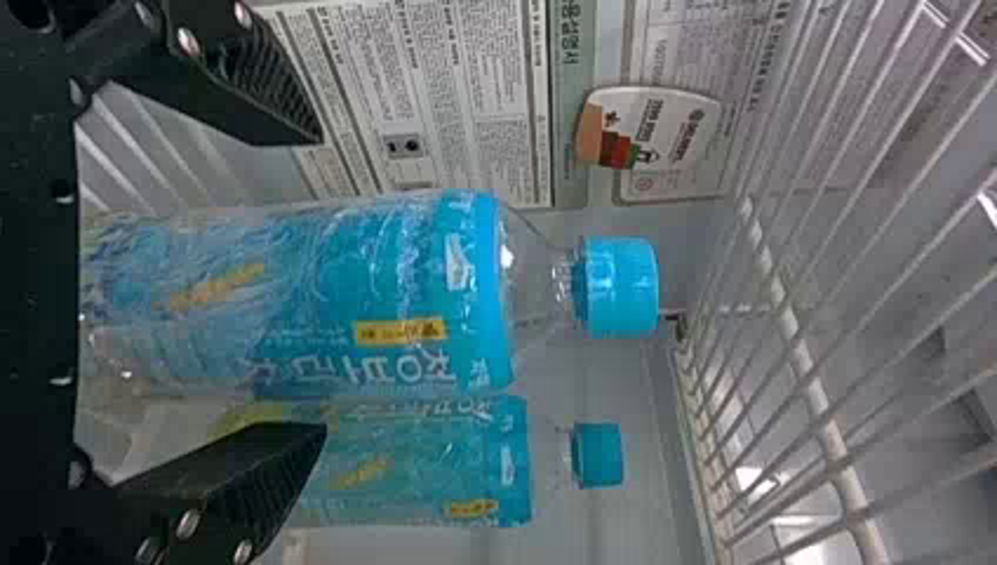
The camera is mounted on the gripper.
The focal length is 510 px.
Operator: I'm curious how wide the blue cap at [596, 441] is.
Robot: 23 mm.
Operator: In three-dimensional space, how far apart are the blue bottle at [389, 297] and the blue cap at [596, 441]?
Robot: 152 mm.
Operator: distance camera the blue bottle at [389, 297]
Robot: 134 mm.
Operator: How far away from the viewer does the blue cap at [596, 441] sit?
Robot: 245 mm.
